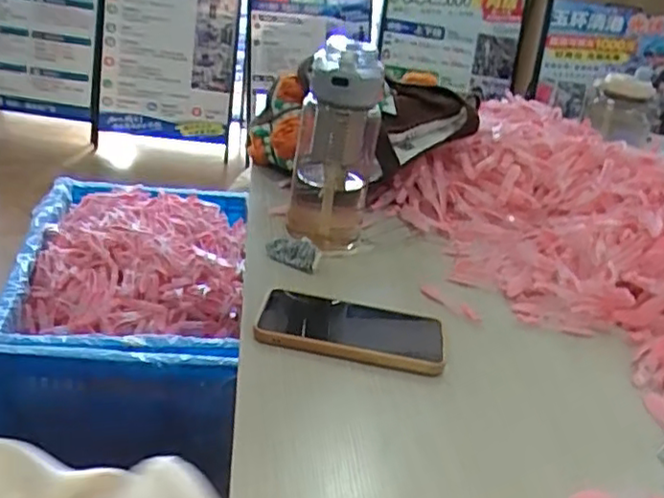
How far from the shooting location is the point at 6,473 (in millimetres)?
279

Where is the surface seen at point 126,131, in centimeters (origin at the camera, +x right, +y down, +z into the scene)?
(-86.4, -49.5, 276.3)

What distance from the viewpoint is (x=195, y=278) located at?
123.6 centimetres

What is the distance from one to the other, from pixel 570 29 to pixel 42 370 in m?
2.281

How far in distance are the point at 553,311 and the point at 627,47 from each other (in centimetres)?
228.3

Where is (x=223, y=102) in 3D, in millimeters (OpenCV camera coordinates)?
(-457, -616, 2763)

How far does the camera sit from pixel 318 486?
19.04 inches

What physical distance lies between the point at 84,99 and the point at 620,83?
87.22 inches

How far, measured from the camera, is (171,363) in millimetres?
1016

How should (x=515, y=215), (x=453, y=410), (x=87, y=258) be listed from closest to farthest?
1. (x=453, y=410)
2. (x=515, y=215)
3. (x=87, y=258)

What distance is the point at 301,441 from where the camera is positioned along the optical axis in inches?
19.91

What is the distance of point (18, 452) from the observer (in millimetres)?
288

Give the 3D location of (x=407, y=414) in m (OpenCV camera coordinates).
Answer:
(0.058, 0.128, 0.506)

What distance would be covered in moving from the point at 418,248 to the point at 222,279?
2.008 feet

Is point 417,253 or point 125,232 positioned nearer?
point 417,253

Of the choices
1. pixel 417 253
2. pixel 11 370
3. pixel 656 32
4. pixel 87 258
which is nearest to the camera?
pixel 417 253

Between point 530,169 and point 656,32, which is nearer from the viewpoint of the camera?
point 530,169

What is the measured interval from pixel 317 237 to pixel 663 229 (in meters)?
0.370

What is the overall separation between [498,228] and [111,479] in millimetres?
587

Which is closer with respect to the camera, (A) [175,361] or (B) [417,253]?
(B) [417,253]

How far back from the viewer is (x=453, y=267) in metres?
0.692

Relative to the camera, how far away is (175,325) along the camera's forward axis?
3.775 ft

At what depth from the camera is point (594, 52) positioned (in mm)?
2520
